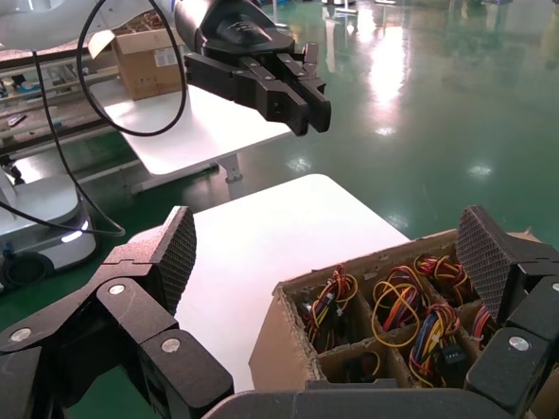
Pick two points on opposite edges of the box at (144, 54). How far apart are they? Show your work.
Real size ≈ 29.1 cm
Edges: (139, 32), (154, 95)
Size in the image = sqrt((154 - 139)^2 + (95 - 32)^2) = 65 px
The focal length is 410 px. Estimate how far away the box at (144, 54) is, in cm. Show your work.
Depth = focal length * real size / size in the image = 410 * 29.1 / 65 = 183.6 cm
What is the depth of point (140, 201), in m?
2.17
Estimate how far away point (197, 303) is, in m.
0.80
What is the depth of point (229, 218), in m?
1.02
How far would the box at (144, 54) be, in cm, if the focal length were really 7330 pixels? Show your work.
Depth = focal length * real size / size in the image = 7330 * 29.1 / 65 = 3281.6 cm
